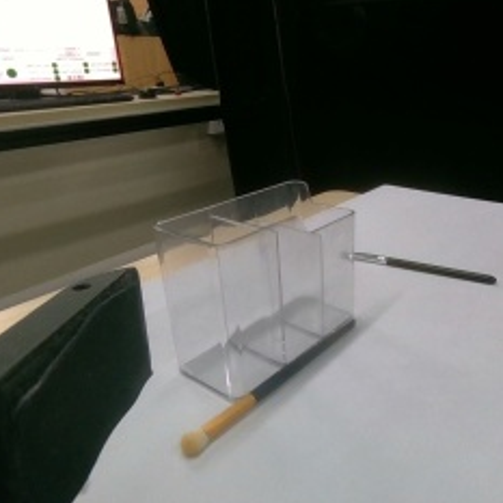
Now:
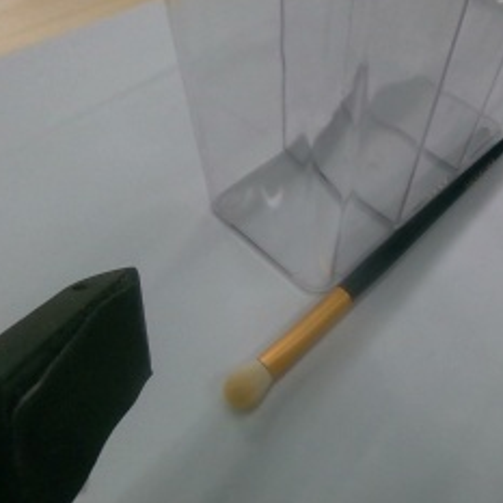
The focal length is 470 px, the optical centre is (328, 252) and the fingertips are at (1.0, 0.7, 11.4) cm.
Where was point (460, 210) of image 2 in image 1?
[326, 357]
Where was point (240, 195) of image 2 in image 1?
[197, 362]
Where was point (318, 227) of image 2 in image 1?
[240, 371]
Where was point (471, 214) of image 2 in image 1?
[332, 358]
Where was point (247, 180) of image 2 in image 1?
[201, 355]
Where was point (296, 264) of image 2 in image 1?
[227, 389]
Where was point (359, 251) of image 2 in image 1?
[261, 378]
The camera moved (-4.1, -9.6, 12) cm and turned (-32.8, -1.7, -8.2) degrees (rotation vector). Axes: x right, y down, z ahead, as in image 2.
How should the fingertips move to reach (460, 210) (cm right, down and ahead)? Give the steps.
Match in image 1: (326, 357)
Lens distortion: small
Corrected for the turn = (326, 357) rotated by (32.8, 1.7, 8.2) degrees = (345, 80)
Disparity in y = 80 - 210 = -130 px
Pixels from centre = 80 - 252 = -172 px
Depth = (focal length * move down - pixels from centre * move ahead) / disparity = (470 * (-9.6) - (-172) * 12) / (-130) = (-4512 - (-2064)) / (-130) = -2448 / (-130) = 18.8 cm
Right of the camera = (x - centre x) * depth / focal length = (460 - 328) * 18.8 / 470 = 5.3 cm
Down from the camera = (y - centre y) * depth / focal length = (210 - 252) * 18.8 / 470 = -1.7 cm
Offset = (right, down, depth) - fingertips = (5.3, -1.7, 18.8) - (1.0, 0.7, 11.4) = (4.3, -2.4, 7.4) cm
If I closed now, would that point be between the fingertips? no
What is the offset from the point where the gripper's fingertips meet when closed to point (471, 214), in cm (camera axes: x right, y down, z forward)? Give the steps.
Match in image 1: (332, 358)
Lens distortion: small
Corrected for the turn = (332, 358) rotated by (32.8, 1.7, 8.2) degrees = (351, 82)
Disparity in y = 82 - 214 = -132 px
Pixels from centre = 82 - 252 = -170 px
Depth = (focal length * move down - pixels from centre * move ahead) / disparity = (470 * (-9.6) - (-170) * 12) / (-132) = (-4512 - (-2040)) / (-132) = -2472 / (-132) = 18.7 cm
Right of the camera = (x - centre x) * depth / focal length = (471 - 328) * 18.7 / 470 = 5.7 cm
Down from the camera = (y - centre y) * depth / focal length = (214 - 252) * 18.7 / 470 = -1.5 cm
Offset = (right, down, depth) - fingertips = (5.7, -1.5, 18.7) - (1.0, 0.7, 11.4) = (4.7, -2.2, 7.3) cm
If I closed now, would that point be between the fingertips? no
